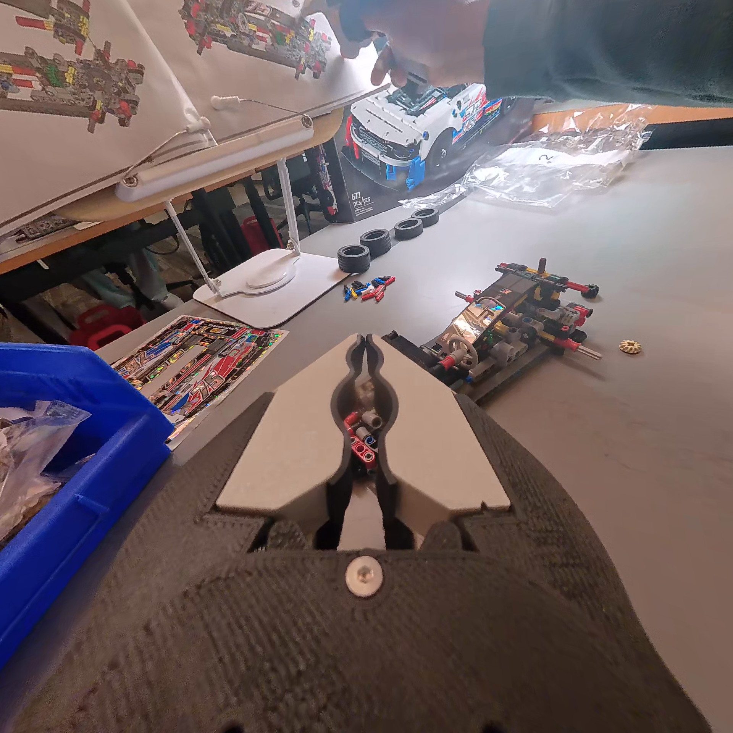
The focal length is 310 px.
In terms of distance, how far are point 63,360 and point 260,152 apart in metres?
0.27

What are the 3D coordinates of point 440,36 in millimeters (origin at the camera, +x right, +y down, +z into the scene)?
(65, -291, 271)

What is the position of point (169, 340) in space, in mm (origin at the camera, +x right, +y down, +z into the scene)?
(-250, -33, 390)

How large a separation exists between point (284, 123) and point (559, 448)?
399mm

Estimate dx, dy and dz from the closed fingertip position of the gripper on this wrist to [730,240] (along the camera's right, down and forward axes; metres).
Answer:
(0.349, -0.107, 0.142)

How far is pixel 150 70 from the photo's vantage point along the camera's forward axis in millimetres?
268

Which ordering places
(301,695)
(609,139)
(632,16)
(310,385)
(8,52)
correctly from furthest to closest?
(609,139) → (8,52) → (632,16) → (310,385) → (301,695)

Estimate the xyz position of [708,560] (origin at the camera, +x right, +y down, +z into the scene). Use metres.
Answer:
(0.152, 0.086, 0.137)

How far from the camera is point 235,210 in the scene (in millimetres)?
2143

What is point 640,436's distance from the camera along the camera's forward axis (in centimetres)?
18.2

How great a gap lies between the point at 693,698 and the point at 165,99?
0.49m

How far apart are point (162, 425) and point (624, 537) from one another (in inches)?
11.29

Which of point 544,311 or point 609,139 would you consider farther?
point 609,139

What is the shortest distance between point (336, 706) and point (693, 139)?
0.79 metres

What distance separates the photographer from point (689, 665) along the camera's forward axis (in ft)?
0.39

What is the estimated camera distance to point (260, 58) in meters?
0.32

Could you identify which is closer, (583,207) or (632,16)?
(632,16)

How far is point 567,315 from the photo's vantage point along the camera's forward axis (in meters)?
0.23

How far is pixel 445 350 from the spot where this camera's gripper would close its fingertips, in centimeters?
7.4

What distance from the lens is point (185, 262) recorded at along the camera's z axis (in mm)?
2843

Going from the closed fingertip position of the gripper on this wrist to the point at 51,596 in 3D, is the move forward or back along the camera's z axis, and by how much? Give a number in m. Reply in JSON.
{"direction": "forward", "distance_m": 0.024}

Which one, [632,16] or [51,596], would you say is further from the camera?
[632,16]

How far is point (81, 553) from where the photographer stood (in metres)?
0.19

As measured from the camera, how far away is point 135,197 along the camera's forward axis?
0.924ft

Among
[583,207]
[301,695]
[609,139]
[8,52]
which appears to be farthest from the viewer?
[609,139]

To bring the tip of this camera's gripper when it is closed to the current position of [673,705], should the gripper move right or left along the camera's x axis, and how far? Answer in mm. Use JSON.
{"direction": "right", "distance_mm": 41}

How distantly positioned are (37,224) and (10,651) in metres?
1.64
